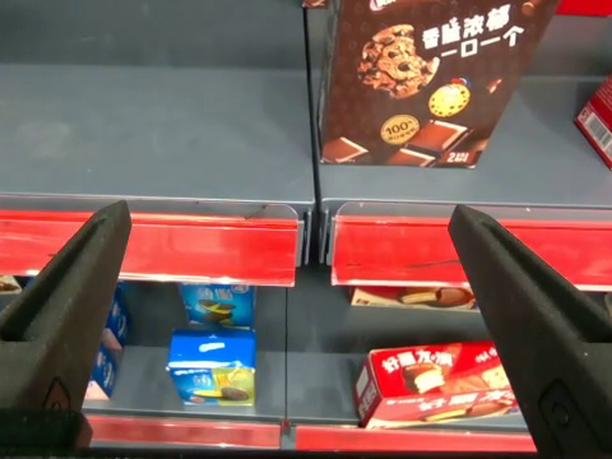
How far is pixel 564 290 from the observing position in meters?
0.093

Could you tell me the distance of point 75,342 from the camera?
8.0cm

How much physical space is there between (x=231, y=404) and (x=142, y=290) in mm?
204

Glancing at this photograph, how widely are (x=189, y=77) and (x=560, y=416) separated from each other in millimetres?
282

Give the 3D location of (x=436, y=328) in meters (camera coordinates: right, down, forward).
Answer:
(0.178, 0.137, 0.599)

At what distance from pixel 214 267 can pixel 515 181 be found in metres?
0.171

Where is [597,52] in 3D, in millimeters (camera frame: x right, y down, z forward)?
(218, -133, 338)

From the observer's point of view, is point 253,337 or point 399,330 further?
point 399,330

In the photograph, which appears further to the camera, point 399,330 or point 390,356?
point 399,330

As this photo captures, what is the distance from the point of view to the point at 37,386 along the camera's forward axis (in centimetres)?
6.5

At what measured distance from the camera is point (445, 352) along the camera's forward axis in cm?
46.9

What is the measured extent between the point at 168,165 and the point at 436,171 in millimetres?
151

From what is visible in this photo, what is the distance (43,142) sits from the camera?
23.8 cm

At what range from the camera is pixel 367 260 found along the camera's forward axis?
0.745 feet

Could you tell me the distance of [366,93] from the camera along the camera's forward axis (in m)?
0.206

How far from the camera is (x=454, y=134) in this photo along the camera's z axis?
0.227 meters

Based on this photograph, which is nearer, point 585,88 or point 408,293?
point 585,88
